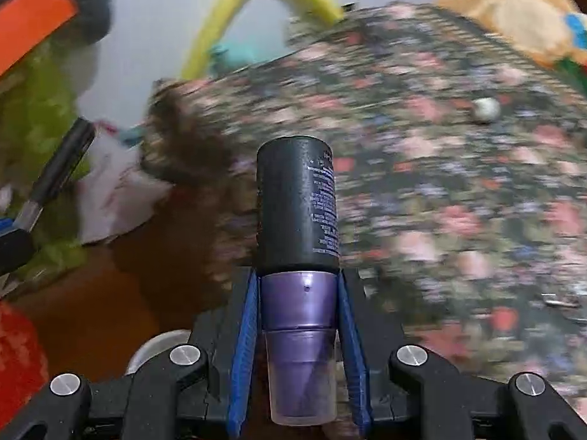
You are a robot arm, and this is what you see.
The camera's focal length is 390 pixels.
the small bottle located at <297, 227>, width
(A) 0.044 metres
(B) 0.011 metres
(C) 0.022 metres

(C) 0.022 metres

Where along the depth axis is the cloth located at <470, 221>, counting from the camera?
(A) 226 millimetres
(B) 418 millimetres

(B) 418 millimetres

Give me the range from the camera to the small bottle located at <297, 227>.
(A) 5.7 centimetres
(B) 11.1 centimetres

(B) 11.1 centimetres

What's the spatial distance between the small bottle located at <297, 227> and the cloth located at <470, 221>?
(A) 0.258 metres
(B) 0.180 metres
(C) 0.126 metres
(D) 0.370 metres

(D) 0.370 metres

